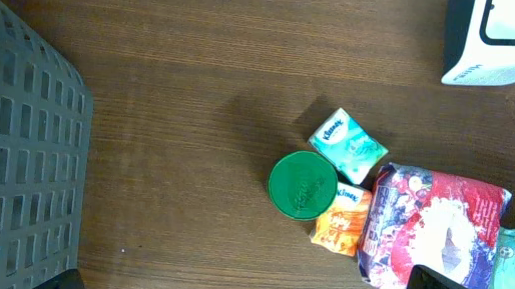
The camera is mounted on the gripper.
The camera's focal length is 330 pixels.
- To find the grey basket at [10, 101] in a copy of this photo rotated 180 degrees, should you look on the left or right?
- Right
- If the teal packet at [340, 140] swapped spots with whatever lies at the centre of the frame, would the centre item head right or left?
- Right
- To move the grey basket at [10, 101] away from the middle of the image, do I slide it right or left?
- Left
